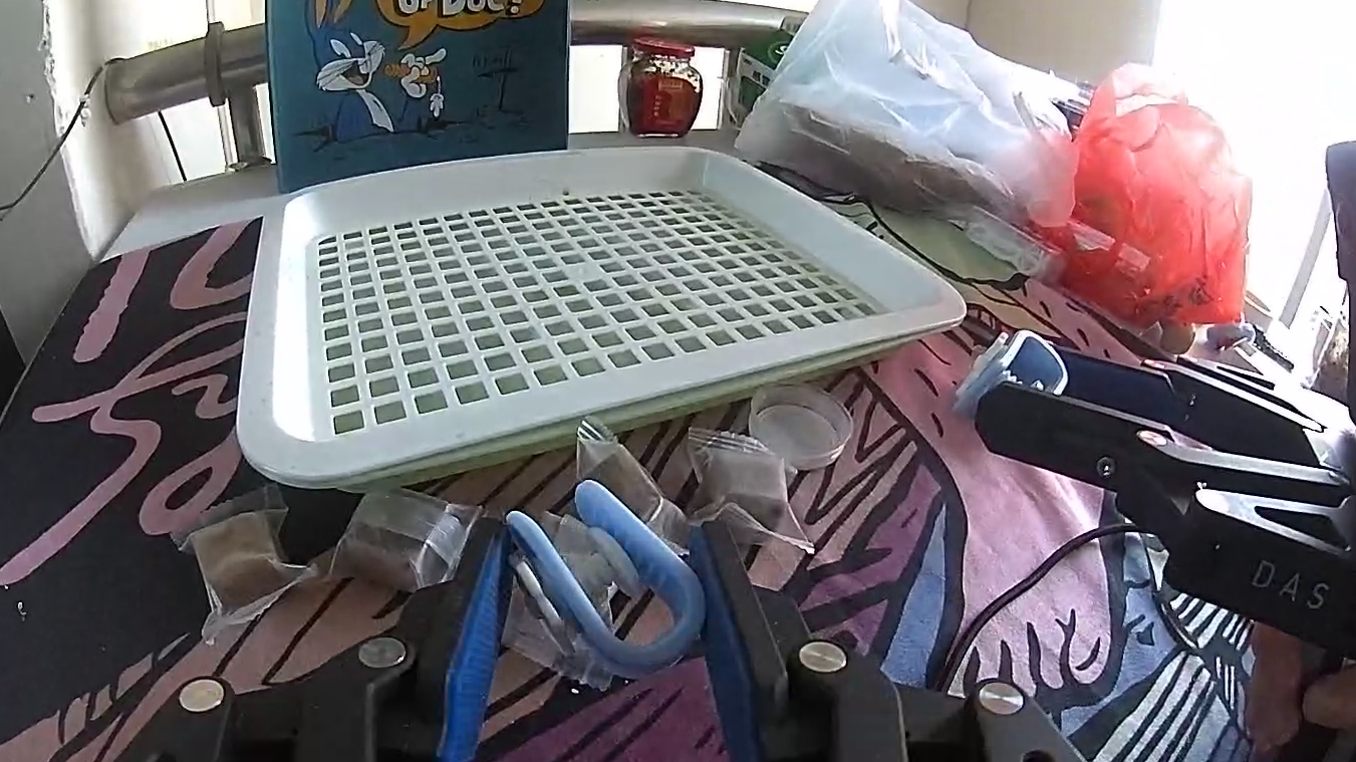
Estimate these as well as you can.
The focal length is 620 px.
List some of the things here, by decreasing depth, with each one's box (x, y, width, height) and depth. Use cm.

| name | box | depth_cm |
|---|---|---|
| glass jar | [619, 38, 84, 100] | 57.0 |
| white plastic basket tray | [238, 148, 727, 340] | 26.5 |
| small clear plastic packet | [688, 428, 126, 125] | 18.7 |
| small clear plastic packet | [576, 420, 113, 132] | 18.1 |
| small clear plastic packet | [330, 489, 152, 102] | 16.3 |
| small clear plastic packet | [173, 485, 142, 157] | 15.6 |

